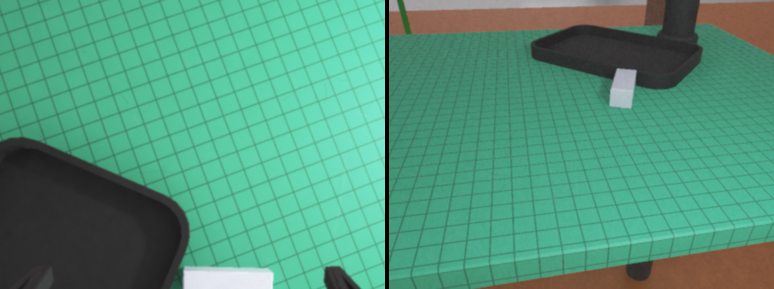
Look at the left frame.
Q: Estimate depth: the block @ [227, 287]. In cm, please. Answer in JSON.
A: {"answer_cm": 35.9}
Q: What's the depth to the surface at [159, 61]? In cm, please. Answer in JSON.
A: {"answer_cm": 42.1}
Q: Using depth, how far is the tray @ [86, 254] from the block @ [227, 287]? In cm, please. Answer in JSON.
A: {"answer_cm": 13.8}
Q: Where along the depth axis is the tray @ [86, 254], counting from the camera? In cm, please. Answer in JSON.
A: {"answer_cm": 39.1}
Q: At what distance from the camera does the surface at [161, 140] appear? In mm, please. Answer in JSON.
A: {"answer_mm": 409}
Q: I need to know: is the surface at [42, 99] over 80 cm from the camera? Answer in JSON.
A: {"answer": false}
